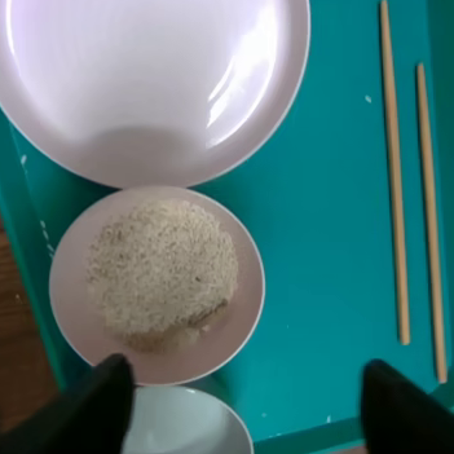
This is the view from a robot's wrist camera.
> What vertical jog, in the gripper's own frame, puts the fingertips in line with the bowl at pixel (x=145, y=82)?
4.0 centimeters up
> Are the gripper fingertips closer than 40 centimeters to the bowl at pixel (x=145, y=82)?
yes
